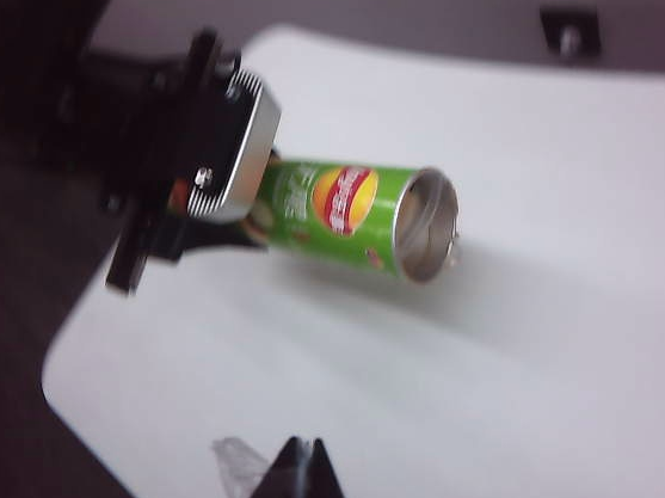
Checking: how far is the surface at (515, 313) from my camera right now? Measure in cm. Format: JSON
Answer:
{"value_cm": 36.0}
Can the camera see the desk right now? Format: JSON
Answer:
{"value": true}
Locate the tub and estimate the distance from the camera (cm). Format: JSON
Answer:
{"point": [350, 216], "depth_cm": 29.3}
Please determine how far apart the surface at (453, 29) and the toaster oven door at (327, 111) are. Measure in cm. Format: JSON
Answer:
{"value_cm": null}
